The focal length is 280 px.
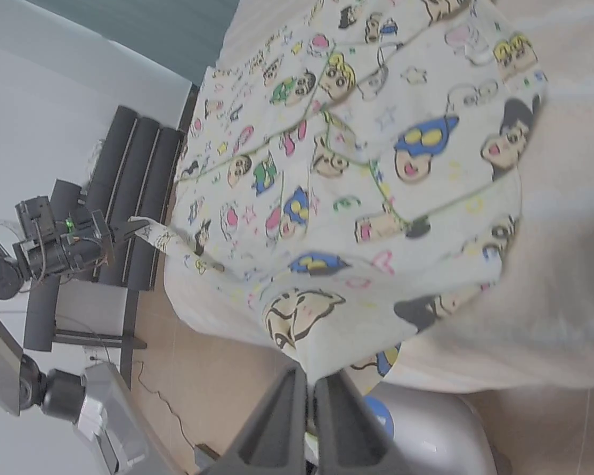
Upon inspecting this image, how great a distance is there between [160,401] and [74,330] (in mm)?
750

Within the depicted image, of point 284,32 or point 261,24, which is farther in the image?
point 261,24

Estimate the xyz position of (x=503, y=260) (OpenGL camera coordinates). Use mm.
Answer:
(126, -16, -144)

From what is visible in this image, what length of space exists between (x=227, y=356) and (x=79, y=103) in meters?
1.833

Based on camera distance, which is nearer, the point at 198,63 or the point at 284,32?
the point at 284,32

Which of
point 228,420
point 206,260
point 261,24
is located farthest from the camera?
point 228,420

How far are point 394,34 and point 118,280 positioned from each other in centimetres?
186.4

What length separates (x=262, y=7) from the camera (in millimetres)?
530

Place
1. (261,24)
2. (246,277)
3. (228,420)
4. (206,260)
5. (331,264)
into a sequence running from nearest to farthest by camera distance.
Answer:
(331,264), (246,277), (206,260), (261,24), (228,420)

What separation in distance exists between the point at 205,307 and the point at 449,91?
1.270ft

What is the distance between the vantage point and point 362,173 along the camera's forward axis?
21.8cm

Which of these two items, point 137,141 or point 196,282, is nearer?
point 196,282

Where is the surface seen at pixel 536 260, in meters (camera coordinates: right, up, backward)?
(0.141, -0.016, -0.131)

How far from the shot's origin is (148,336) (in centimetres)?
160.3

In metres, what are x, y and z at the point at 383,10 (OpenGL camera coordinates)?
(0.095, 0.247, -0.237)

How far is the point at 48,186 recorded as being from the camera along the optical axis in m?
1.318

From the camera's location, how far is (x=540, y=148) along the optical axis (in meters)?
0.135

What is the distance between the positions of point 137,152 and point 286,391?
2056 millimetres

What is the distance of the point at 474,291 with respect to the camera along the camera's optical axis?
13.9cm

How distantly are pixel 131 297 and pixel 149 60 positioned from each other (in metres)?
1.794

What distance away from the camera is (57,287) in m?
1.331

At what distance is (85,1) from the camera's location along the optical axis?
1143 millimetres

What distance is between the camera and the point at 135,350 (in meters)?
1.713
